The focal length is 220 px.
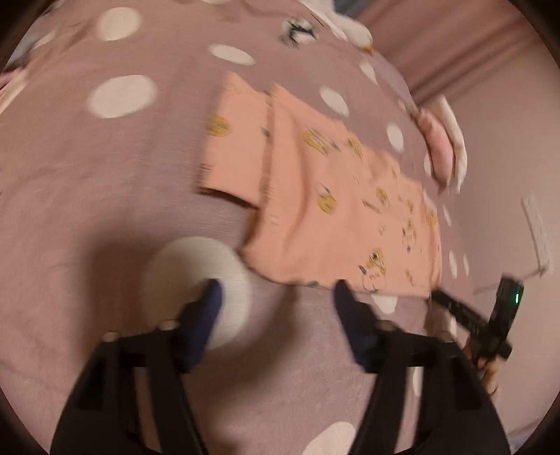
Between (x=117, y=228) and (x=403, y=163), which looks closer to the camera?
(x=117, y=228)

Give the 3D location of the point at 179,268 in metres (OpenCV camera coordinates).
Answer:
(-0.058, 0.023, 0.111)

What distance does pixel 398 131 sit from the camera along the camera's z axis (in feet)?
1.406

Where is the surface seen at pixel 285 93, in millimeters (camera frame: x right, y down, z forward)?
(6, -172, 235)

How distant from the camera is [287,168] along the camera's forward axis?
0.182m

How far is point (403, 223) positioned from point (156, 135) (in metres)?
0.312

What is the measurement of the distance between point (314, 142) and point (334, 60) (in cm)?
27.6

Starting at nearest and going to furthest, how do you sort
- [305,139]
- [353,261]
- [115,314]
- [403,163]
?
[115,314], [353,261], [305,139], [403,163]

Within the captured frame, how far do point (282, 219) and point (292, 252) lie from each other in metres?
0.025

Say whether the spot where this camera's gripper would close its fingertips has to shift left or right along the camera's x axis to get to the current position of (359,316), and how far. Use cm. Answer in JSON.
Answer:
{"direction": "right", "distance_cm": 3.4}

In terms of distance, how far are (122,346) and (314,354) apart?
120 millimetres

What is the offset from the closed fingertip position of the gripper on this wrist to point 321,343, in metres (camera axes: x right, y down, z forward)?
(0.030, 0.048, 0.007)

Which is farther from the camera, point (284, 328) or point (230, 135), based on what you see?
point (230, 135)

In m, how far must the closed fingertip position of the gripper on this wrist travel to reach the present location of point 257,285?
0.015

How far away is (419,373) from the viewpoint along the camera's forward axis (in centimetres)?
18.3

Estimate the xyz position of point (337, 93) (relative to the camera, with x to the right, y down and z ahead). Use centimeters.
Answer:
(10.7, -25.5, 33.9)

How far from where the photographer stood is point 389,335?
0.068 m

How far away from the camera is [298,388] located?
0.375 ft

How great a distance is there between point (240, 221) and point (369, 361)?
0.375 ft

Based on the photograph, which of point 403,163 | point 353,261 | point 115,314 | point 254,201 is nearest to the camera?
point 115,314

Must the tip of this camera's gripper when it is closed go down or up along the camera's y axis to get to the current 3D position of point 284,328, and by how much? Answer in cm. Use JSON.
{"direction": "down", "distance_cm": 3.0}

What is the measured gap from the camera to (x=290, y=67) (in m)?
0.289

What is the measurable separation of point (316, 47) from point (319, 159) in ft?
0.989

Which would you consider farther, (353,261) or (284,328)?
(353,261)

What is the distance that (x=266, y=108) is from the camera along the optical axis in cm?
20.1

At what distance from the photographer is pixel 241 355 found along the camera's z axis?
0.358 feet

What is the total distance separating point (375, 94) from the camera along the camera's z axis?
387 mm
